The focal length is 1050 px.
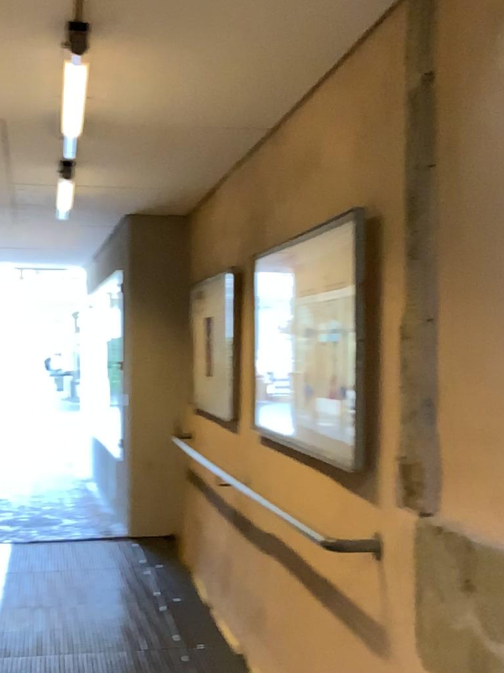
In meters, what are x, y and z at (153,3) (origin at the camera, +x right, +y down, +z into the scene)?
(-0.30, -1.01, 3.21)

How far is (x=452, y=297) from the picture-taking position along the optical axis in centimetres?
294

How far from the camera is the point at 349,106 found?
151 inches

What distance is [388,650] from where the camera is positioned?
3259 millimetres

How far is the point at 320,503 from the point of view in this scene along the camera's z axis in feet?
13.2

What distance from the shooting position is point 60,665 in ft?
16.0

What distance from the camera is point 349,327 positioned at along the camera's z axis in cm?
364

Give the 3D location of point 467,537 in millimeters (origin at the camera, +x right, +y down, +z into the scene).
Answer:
(572, 535, 2777)

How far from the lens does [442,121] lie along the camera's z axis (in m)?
3.01

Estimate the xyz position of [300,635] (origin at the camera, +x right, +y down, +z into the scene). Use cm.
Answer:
(20, 120, 419)

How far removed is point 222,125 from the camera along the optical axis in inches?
194

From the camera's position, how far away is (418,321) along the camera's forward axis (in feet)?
10.4
